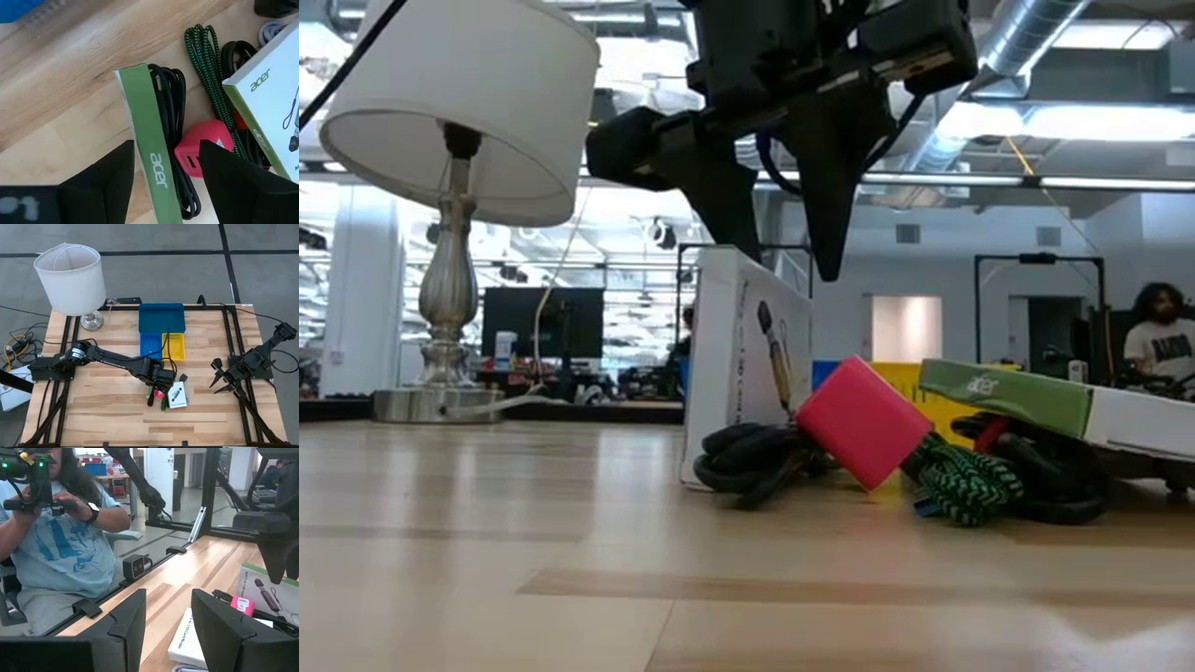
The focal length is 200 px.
Input: Depth check: is the point at (259,181) in front of the point at (13,54) from the camera's point of view? (Y/N)
Output: Y.
Input: Which has more distance from the camera: the point at (201,175) or the point at (278,204)?
Output: The point at (201,175), by depth.
Input: I'd like the distance from the camera to the point at (20,107). [millimeters]
Output: 181 mm.
Input: Camera distance of the point at (22,29) in millimeters?
Output: Roughly 169 mm.
